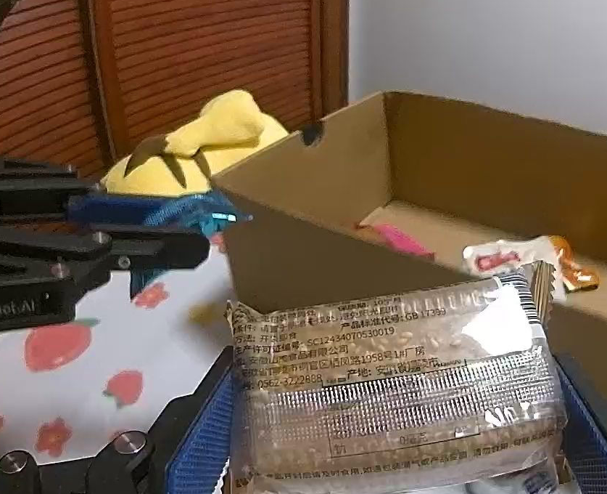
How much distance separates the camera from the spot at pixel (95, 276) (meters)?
about 0.147m

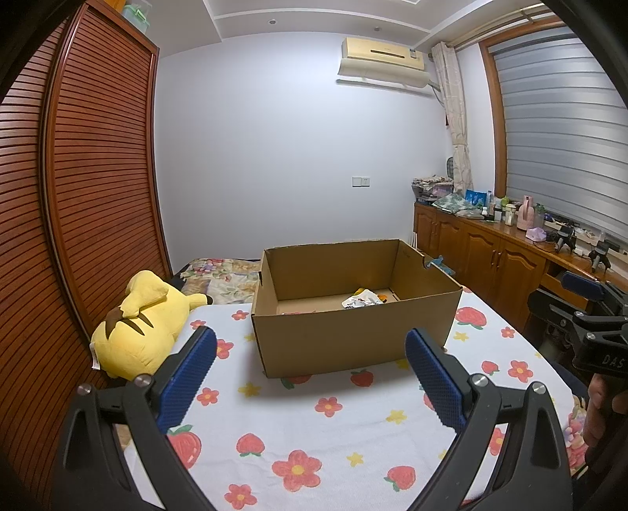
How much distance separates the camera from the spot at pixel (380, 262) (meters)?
about 0.536m

